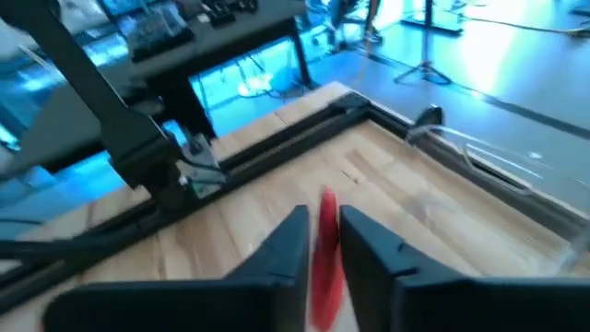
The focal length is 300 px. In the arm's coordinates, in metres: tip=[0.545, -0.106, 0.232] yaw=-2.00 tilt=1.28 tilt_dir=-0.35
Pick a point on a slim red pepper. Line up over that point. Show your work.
Slim red pepper: pixel (324, 242)
Going straight down, the gripper lands at: (330, 217)
Offset right in the image: about -0.004 m
Offset up in the image: about -0.008 m
Image right, in the arm's axes = (cos(yaw), sin(yaw)) = (cos(-2.00), sin(-2.00)) = (-0.416, -0.909)
Image up, in the arm's axes = (-sin(yaw), cos(yaw)) = (0.909, -0.416)
Move = offset right * image right + offset up * image up = -0.004 * (-0.416, -0.909) + (-0.008) * (0.909, -0.416) = (-0.006, 0.007) m
Target = tip + move = (0.545, -0.106) + (-0.006, 0.007) = (0.539, -0.099) m
Length of the move = sqrt((-0.006)^2 + 0.007^2) = 0.009 m
Already lined up (within 0.02 m)? 0.009 < 0.02, so yes
